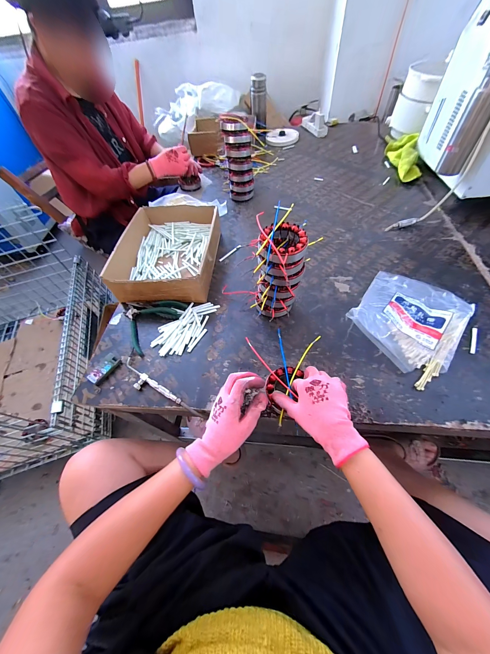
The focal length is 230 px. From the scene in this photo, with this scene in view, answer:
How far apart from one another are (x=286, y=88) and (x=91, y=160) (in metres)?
1.433

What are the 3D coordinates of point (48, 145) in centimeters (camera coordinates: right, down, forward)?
(-62.1, -57.3, 73.9)

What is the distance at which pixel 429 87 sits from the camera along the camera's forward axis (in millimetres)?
815

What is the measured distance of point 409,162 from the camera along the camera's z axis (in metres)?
0.839

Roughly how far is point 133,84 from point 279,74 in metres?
0.896

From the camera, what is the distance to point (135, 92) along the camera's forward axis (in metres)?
1.462

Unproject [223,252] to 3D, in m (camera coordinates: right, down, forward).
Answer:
(-0.064, -0.223, 0.705)

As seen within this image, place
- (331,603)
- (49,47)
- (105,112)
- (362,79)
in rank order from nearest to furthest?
1. (331,603)
2. (49,47)
3. (105,112)
4. (362,79)

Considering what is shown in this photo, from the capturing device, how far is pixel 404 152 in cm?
86.7

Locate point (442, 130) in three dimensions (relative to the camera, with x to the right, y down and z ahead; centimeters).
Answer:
(63.2, -62.7, 74.8)

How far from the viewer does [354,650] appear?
302 millimetres

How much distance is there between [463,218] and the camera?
689 millimetres

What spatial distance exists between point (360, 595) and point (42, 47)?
1370 millimetres

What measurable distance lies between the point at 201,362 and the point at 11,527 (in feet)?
3.479

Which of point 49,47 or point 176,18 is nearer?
point 49,47

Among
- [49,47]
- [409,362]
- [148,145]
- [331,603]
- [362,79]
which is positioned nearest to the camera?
[331,603]

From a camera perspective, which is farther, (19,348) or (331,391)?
(19,348)

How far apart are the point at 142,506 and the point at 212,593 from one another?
181 mm

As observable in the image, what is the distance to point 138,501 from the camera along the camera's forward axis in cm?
31.1

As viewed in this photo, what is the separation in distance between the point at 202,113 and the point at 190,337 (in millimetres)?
1278

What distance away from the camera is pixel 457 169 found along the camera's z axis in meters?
0.654

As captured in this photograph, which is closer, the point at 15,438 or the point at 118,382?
the point at 118,382

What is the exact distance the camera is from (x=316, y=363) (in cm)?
48.0
